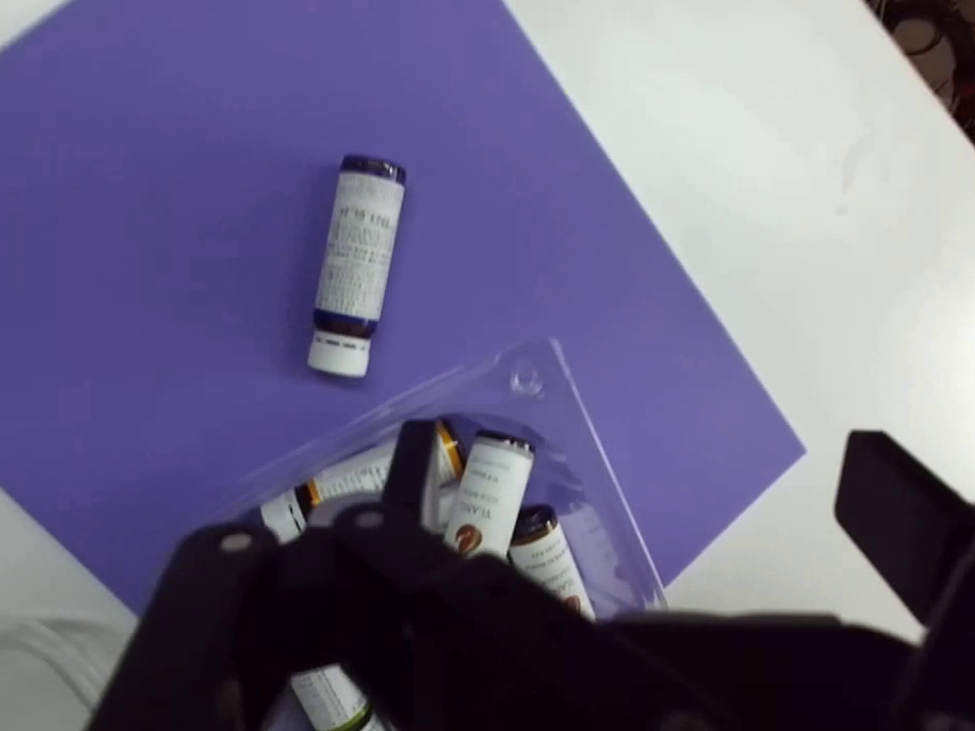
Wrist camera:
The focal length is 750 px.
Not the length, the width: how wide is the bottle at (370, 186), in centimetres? I'd put it at 2.3 cm.
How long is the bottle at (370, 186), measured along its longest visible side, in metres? Roughly 0.078 m at its longest.
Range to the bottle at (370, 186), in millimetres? Estimated at 267 mm.
